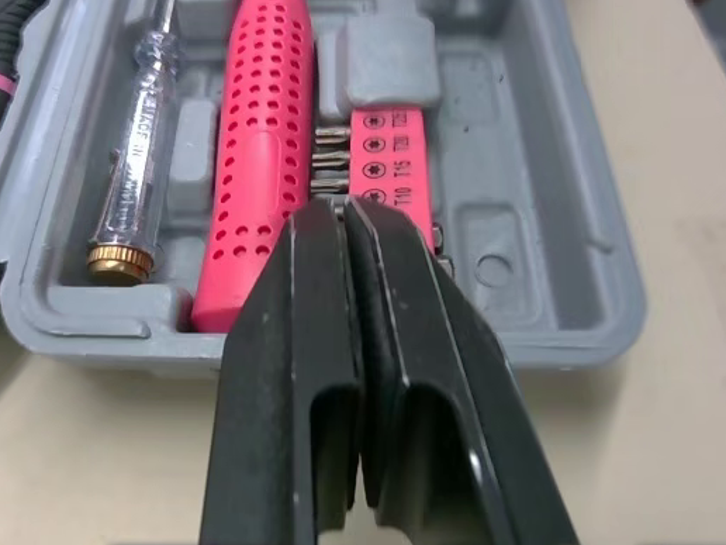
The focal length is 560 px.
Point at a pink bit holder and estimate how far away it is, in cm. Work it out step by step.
Position in the image: (396, 161)
Endpoints: (349, 183), (429, 177)
Size in the image = √((429 − 349)² + (183 − 177)²) = 80 px
Actual size ≈ 1.7 cm
Distance = focal length × actual size ÷ size in the image = 560 × 1.7 ÷ 80 = 11.9 cm
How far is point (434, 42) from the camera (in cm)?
13.4
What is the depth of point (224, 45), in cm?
15.0
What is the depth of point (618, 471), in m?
0.098
